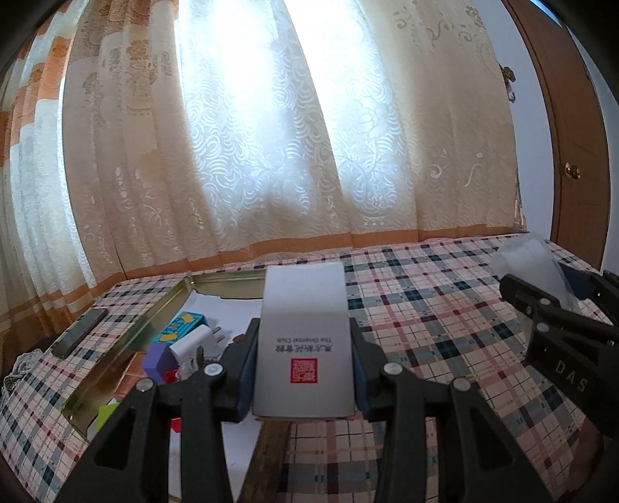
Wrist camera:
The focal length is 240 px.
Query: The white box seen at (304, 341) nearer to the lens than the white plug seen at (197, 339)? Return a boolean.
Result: True
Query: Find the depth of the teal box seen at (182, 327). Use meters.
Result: 0.241
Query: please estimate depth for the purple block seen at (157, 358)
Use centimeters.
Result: 18.2
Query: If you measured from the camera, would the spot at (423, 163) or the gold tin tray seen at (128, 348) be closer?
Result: gold tin tray seen at (128, 348)
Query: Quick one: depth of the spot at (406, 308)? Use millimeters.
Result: 277
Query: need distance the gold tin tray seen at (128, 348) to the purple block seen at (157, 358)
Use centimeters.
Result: 7.1
